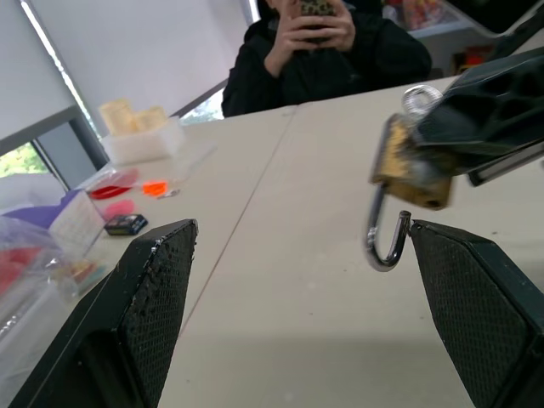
shallower of the small yellow-gold brass padlock @ (410, 166) and the point at (276, 41): the small yellow-gold brass padlock @ (410, 166)
distance camera to the point at (191, 221): 100 mm
which nearer the point at (93, 266) vs the point at (76, 55): the point at (93, 266)
farther of the point at (157, 110) and the point at (37, 35): the point at (37, 35)
